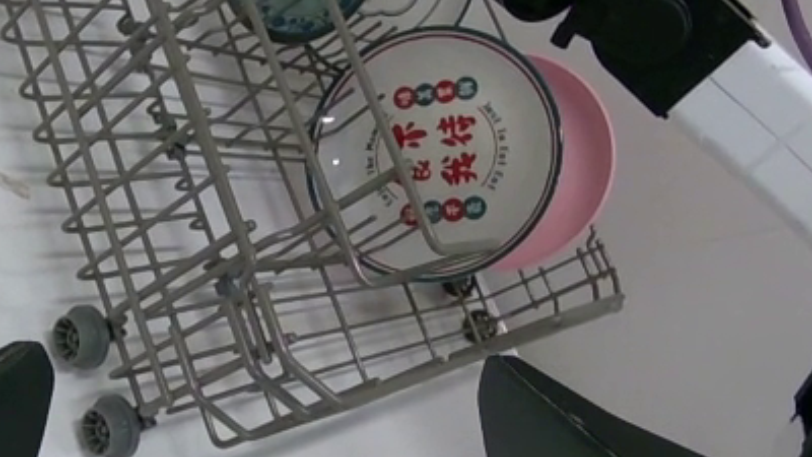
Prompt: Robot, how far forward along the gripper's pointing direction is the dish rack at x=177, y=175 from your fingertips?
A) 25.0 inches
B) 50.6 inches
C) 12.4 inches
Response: C

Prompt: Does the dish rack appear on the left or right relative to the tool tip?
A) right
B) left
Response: B

